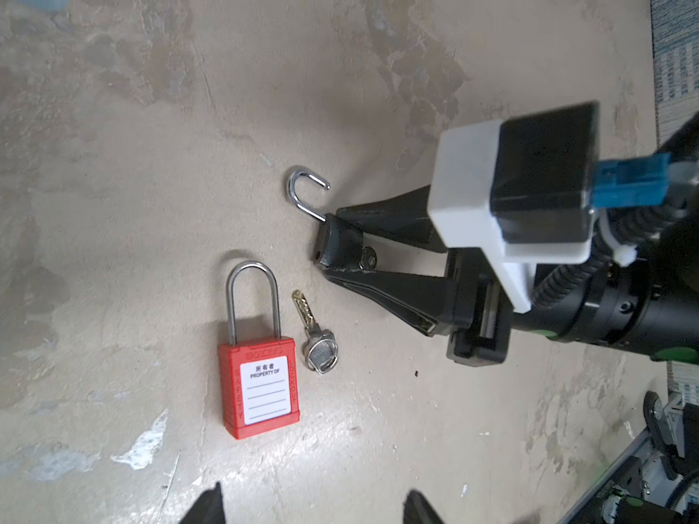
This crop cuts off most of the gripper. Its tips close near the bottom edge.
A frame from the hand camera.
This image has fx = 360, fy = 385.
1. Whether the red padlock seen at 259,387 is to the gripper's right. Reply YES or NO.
NO.
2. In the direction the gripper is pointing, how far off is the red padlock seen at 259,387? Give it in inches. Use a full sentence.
Projected onto the approach axis, the distance from the fingertips to the red padlock seen at 259,387 comes to 3.6 inches.
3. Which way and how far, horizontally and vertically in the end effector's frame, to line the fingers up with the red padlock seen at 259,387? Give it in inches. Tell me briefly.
Go 1.0 inches to the left and 1.3 inches down.
